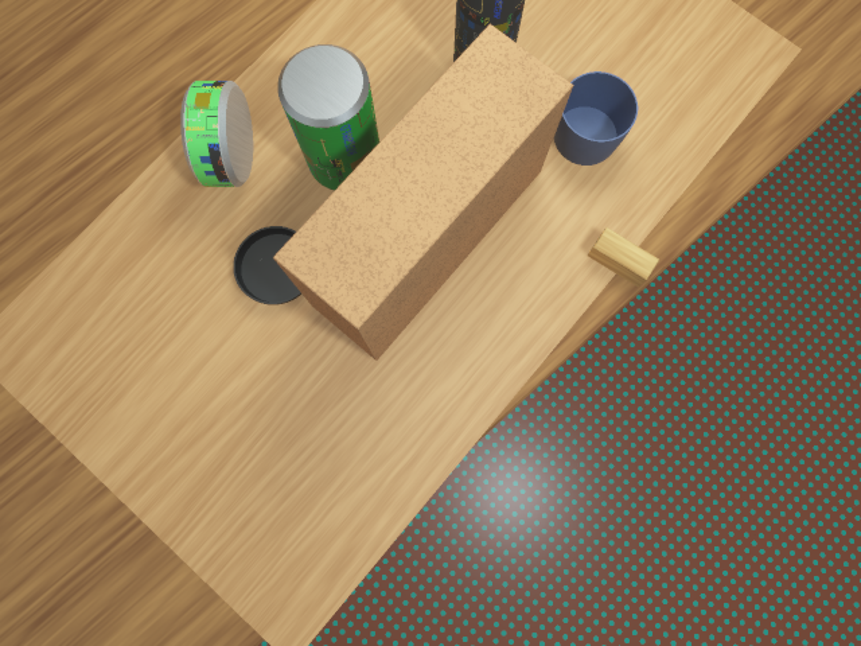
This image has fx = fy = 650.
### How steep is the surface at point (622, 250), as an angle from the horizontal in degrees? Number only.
0

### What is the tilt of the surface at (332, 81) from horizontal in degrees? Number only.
0

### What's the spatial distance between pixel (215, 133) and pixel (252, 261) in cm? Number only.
11.1

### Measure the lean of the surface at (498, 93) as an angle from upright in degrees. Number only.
90

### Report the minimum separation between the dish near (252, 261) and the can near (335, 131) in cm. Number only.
4.9

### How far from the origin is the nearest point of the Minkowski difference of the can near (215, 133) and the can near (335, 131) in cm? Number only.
4.8

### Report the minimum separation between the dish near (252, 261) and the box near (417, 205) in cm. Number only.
1.1

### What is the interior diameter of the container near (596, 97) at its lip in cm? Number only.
6.1

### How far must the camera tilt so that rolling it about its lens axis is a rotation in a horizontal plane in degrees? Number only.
12

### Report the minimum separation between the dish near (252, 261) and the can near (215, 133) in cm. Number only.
3.9

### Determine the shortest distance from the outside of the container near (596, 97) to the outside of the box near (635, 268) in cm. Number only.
6.4

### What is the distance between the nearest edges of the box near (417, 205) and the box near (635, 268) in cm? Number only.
7.6

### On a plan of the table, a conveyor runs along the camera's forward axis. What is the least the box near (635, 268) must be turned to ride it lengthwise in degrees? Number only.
55

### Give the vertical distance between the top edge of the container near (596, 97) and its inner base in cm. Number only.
4.8

